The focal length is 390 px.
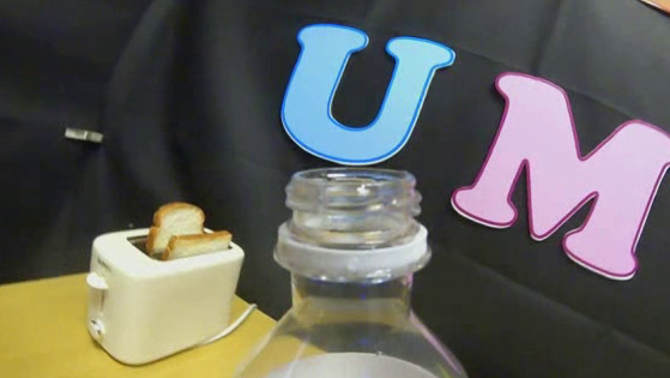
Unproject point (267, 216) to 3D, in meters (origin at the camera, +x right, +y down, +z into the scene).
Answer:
(-0.133, 0.060, 0.769)

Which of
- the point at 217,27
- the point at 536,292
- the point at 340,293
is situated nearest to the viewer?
the point at 340,293

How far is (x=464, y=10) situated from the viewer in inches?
25.68

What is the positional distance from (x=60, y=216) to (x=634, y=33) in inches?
60.34

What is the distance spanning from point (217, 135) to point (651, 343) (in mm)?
983

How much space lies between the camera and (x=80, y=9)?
0.864 m

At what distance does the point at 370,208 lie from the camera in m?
0.082

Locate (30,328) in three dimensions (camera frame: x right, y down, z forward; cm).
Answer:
(-44.9, 20.1, 40.7)

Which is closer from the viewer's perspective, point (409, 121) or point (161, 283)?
point (161, 283)

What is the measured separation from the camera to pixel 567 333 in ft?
1.734

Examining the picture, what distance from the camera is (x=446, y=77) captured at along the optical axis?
65.6 cm

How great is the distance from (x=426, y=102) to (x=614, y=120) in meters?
0.333

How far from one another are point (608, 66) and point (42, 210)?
145.2cm

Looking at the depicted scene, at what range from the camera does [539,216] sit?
57.3 centimetres

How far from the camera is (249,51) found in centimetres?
83.6

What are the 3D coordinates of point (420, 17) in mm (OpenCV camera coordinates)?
(156, -389, 685)

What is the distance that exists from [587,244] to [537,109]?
10.54 inches

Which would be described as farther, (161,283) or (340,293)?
(161,283)

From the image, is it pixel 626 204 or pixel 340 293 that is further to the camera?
pixel 626 204

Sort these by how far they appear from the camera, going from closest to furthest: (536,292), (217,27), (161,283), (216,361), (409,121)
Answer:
1. (161,283)
2. (216,361)
3. (536,292)
4. (409,121)
5. (217,27)

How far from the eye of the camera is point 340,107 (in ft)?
2.400

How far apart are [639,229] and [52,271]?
1.501 meters

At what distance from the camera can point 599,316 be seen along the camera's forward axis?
0.510 m
